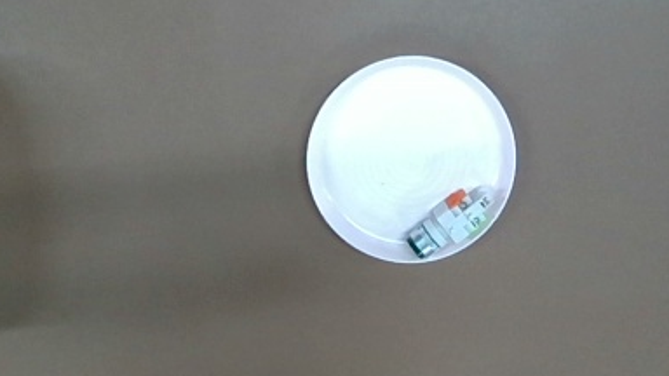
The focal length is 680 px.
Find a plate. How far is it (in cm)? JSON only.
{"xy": [410, 131], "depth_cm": 60.5}
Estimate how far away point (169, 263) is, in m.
0.633
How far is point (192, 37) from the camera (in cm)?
59.4
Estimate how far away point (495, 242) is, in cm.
62.6
